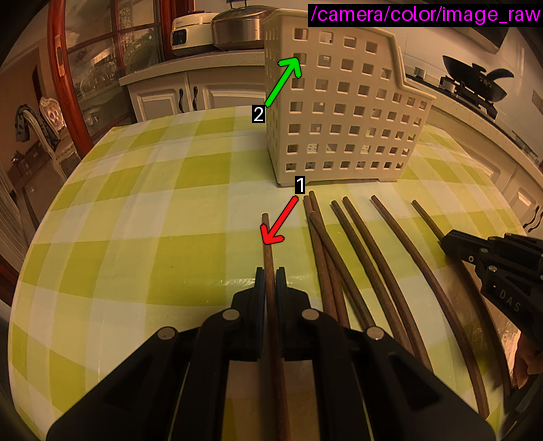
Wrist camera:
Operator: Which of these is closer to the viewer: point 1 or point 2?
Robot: point 2
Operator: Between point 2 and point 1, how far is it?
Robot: 12.7 centimeters
